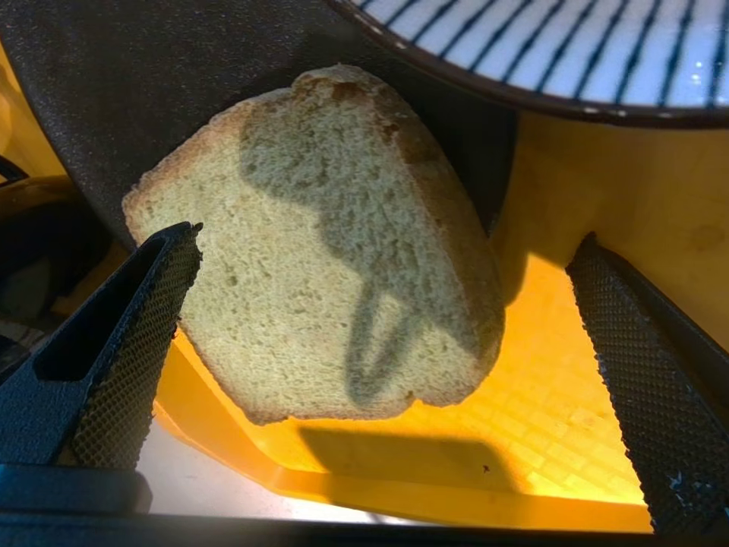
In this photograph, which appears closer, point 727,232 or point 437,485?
point 727,232

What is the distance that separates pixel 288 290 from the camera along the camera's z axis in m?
0.14

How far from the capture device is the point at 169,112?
15.4 centimetres

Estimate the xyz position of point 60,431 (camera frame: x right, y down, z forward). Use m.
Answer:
(-0.041, 0.021, 0.063)

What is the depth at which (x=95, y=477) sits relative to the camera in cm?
6.0

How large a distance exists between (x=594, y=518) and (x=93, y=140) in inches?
8.88

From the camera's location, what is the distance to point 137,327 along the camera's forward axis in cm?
8.4

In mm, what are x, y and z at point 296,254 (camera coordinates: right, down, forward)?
(-19, -5, 135)

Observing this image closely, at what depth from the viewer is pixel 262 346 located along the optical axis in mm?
167

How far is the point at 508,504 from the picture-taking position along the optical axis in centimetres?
19.2

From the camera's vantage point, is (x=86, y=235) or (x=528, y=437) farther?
(x=86, y=235)

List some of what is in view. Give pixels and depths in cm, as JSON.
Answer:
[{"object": "bread", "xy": [276, 303], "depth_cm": 15.0}]

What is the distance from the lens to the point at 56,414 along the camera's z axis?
6.5 centimetres

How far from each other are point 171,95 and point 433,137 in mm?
88

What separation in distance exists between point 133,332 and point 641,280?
0.10 meters

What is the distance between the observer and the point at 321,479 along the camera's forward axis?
27.5 cm

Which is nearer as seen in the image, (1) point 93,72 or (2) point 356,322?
(2) point 356,322

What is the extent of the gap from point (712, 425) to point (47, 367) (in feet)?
0.33
